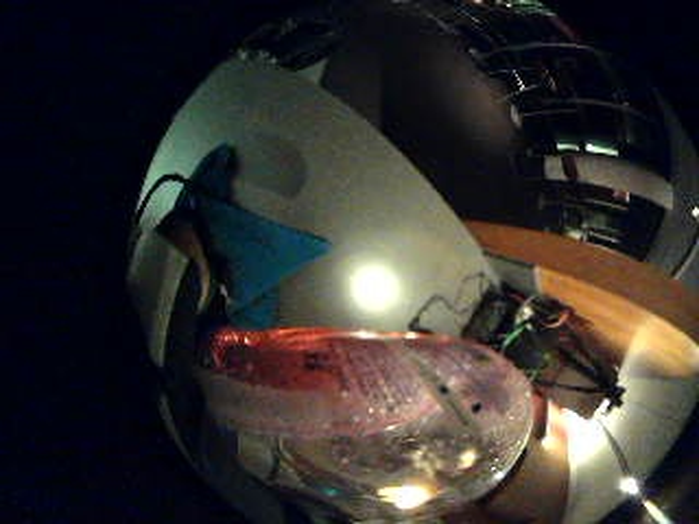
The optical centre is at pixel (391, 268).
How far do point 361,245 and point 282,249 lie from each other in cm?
17.2

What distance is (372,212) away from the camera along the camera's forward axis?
0.367 meters

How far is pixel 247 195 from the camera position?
0.244 meters

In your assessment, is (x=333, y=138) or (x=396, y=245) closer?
(x=333, y=138)

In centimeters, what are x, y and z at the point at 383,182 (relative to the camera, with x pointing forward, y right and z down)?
(35.4, -1.8, -19.7)

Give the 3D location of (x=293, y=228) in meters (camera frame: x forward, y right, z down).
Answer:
(0.303, -0.199, -0.081)

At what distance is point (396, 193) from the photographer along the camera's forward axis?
374 millimetres

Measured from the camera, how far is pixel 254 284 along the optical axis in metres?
0.277

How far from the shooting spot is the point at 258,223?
0.255 metres

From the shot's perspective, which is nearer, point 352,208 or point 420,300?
point 352,208

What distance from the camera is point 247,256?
0.845 feet

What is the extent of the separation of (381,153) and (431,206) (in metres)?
0.187

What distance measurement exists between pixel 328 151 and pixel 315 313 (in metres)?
0.374

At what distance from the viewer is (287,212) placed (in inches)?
11.48

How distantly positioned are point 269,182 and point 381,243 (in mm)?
284

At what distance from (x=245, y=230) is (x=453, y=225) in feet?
1.726

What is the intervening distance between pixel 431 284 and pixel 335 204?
1.186 ft

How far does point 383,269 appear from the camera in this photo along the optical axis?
1.391ft

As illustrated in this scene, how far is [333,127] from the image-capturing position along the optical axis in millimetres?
269

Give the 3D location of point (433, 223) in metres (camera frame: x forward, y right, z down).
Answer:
(0.445, 0.118, -0.123)
